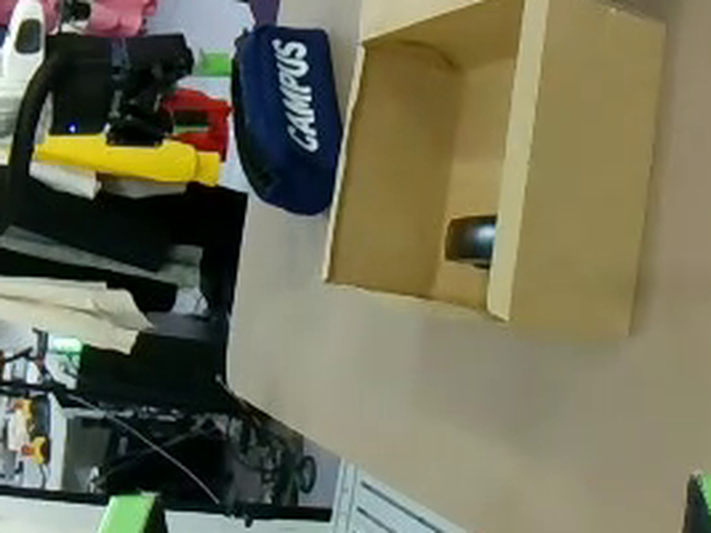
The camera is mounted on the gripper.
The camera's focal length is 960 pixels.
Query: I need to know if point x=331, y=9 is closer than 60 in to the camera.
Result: Yes
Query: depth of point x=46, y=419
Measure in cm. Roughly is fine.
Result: Close to 305 cm.
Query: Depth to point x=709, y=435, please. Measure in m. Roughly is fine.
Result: The depth is 0.45 m.
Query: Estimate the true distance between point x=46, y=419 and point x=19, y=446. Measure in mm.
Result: I get 367 mm.
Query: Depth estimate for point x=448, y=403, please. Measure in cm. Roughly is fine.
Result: 68 cm from the camera.
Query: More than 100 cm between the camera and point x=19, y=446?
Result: Yes
